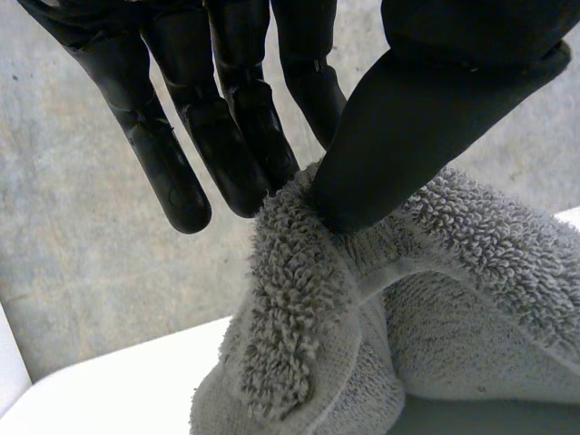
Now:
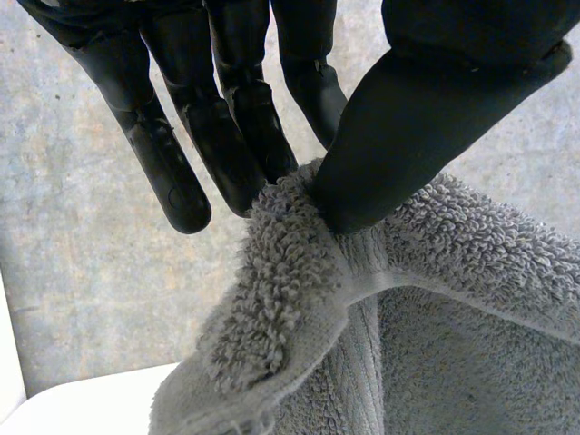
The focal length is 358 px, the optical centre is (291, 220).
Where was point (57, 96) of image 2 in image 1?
[15, 77]
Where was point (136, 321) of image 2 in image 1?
[131, 296]
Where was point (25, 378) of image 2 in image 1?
[28, 366]
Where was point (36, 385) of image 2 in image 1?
[40, 371]
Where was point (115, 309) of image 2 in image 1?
[108, 286]
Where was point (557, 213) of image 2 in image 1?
[533, 141]
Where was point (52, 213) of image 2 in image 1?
[29, 198]
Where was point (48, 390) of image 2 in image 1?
[53, 375]
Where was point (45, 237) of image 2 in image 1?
[26, 223]
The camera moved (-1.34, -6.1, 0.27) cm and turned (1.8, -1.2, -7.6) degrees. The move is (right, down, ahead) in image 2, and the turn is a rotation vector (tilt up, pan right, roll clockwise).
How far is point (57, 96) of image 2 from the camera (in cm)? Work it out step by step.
Same point in image 1: (15, 77)
Lens distortion: small
With the camera's turn undone = (15, 77) rotated by (-1.8, 1.2, 7.6) degrees = (50, 58)
Disparity in y = 58 - 96 = -38 px
Pixels from centre = 58 - 220 = -162 px
Depth = (focal length * move down - pixels from centre * move ahead) / disparity = (358 * (-6.1) - (-162) * 0.27) / (-38) = (-2183.8 - (-43.74)) / (-38) = -2140.06 / (-38) = 56.3 cm
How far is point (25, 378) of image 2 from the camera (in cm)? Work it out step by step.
Same point in image 1: (28, 366)
Lens distortion: small
With the camera's turn undone = (28, 366) rotated by (-1.8, 1.2, 7.6) degrees = (19, 341)
Disparity in y = 341 - 378 = -37 px
Pixels from centre = 341 - 220 = 121 px
Depth = (focal length * move down - pixels from centre * move ahead) / disparity = (358 * (-6.1) - 121 * 0.27) / (-37) = (-2183.8 - 32.67) / (-37) = -2216.47 / (-37) = 59.9 cm
